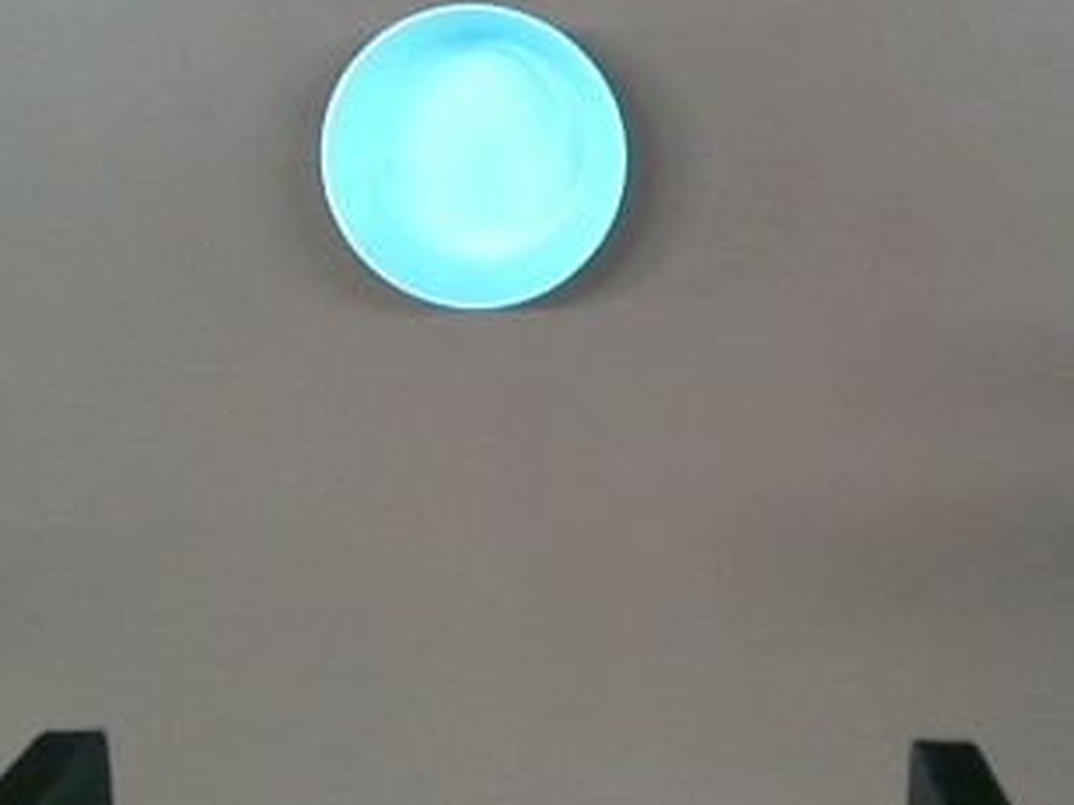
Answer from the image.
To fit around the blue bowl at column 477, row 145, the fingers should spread 4.8 in.
